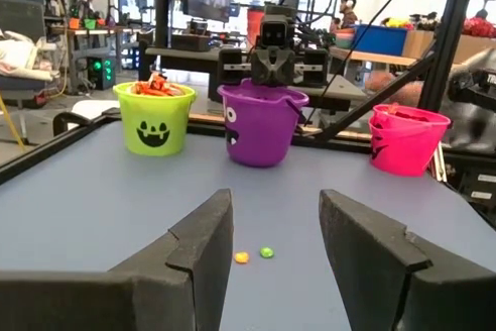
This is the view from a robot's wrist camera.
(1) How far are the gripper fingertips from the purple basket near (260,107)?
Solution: 43.9cm
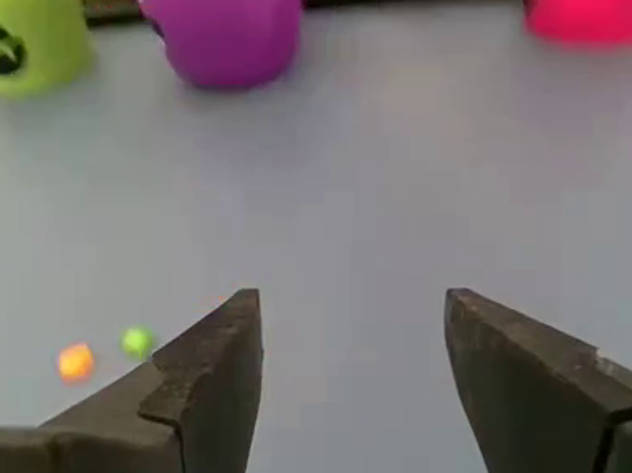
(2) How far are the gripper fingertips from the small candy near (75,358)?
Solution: 19.7cm
